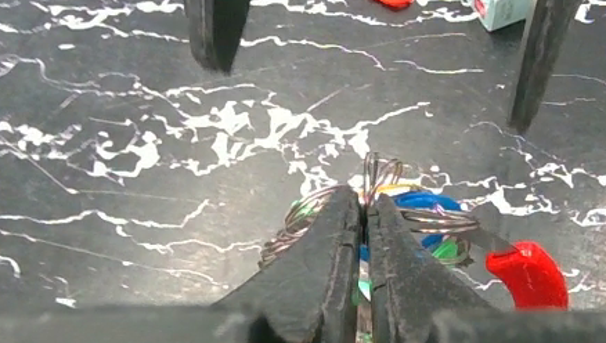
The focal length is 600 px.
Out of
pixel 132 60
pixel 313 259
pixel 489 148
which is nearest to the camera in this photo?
pixel 313 259

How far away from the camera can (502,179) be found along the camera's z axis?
0.31 meters

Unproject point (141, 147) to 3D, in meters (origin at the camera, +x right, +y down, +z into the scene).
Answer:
(-0.096, -0.015, 0.374)

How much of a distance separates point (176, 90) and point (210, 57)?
255 millimetres

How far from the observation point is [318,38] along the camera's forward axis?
38.4 cm

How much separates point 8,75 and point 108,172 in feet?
0.39

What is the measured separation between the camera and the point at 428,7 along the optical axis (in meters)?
0.38

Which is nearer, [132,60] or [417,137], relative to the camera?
[417,137]

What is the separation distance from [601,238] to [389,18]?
0.612 feet

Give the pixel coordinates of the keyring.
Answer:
(395, 181)

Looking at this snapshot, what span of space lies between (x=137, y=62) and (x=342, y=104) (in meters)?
0.14

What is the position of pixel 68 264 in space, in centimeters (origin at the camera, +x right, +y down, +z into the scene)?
(-12.7, 5.0, 34.8)

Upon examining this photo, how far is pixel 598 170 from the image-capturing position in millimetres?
304

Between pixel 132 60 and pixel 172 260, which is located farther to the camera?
pixel 132 60

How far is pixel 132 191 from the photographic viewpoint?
36.0cm

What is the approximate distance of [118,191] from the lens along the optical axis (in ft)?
1.19

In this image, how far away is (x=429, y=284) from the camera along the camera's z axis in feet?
0.28

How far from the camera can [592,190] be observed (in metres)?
0.30
